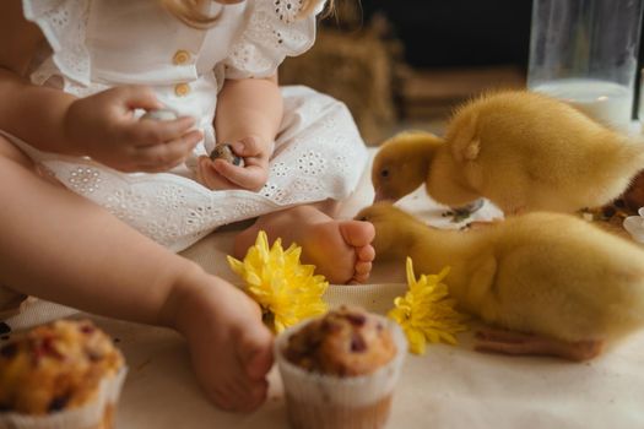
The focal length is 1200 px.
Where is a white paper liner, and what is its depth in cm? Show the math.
Location: (341, 385)
Endpoints: (282, 380), (399, 372)
Apparent size = √((399 - 282)² + (380 - 372)²) = 117 px
Real size ≈ 6.5 cm
Depth = focal length × real size / apparent size = 1200 × 6.5 / 117 = 66.7 cm
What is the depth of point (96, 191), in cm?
82.1
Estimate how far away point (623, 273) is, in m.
0.729
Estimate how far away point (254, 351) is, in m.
0.703
